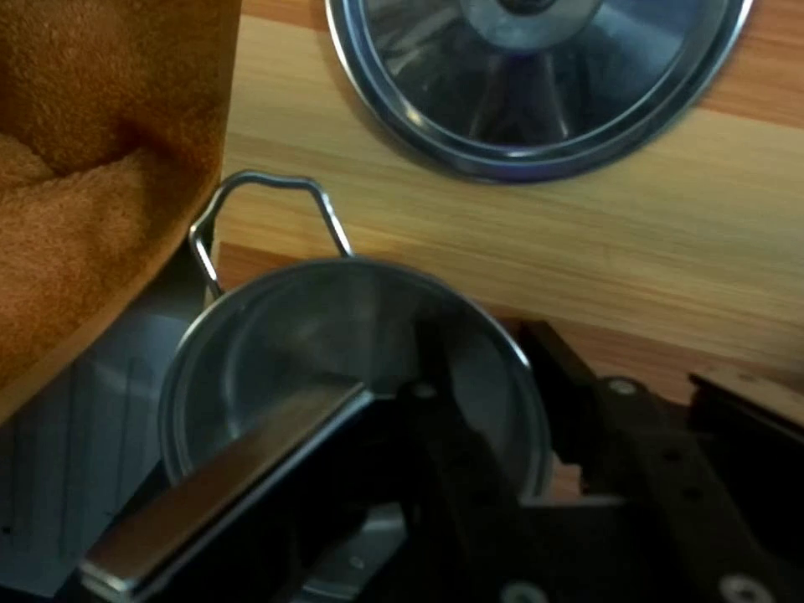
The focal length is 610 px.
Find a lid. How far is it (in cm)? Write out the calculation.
Pixel: (524, 86)
Edge pixels: (358, 90), (700, 90)
Apparent size = 700 − 358 = 342 px
True size ≈ 8.1 cm
Depth = focal length × true size / apparent size = 610 × 8.1 / 342 = 14.4 cm
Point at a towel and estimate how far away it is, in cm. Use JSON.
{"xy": [40, 105], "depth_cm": 21.0}
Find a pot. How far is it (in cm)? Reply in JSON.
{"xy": [316, 321], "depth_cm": 17.1}
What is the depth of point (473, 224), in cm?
16.0
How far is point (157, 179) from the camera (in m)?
0.192
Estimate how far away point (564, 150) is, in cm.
15.0
